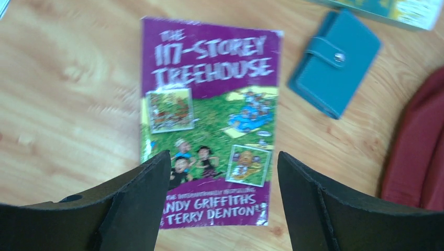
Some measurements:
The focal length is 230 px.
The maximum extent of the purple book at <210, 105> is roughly 8 inches.
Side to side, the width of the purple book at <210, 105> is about 5 inches.
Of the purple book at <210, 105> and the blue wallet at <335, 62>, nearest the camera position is the purple book.
